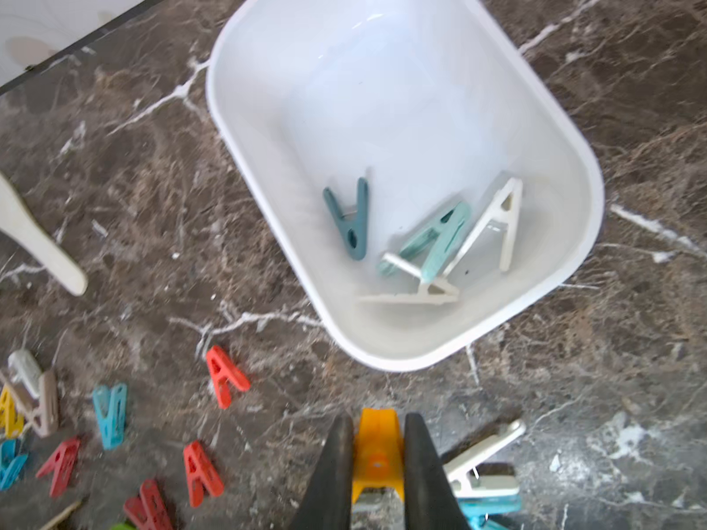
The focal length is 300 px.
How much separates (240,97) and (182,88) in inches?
4.95

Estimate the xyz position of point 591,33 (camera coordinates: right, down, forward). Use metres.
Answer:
(0.165, -0.149, 0.191)

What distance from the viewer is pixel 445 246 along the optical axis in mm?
201

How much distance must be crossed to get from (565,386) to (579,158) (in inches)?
5.60

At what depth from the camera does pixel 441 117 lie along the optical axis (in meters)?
0.22

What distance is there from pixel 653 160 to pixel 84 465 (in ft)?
1.84

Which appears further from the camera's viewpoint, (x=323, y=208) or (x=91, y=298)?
(x=91, y=298)

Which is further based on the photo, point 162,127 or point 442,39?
point 162,127

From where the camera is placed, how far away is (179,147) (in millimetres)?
305

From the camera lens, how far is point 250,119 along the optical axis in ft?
0.76

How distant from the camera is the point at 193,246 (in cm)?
29.6

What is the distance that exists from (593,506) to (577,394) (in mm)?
69

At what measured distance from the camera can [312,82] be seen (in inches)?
9.98

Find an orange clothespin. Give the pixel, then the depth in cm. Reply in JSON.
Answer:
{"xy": [375, 454], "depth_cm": 9.6}

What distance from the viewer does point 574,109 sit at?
193 mm

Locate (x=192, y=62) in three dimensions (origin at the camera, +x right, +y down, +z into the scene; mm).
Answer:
(-155, -184, 302)

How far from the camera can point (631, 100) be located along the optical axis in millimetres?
182

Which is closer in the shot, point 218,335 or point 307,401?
point 307,401
